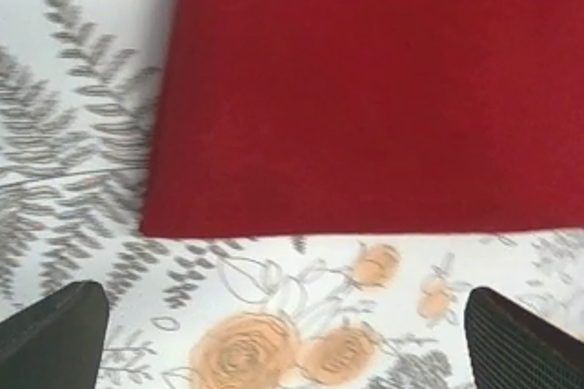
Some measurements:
The lateral shift required before the jaws line up with the red cloth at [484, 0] is 5.9 centimeters to the right.
Looking down the gripper's axis, the fingertips are behind the red cloth by 10.1 centimeters.
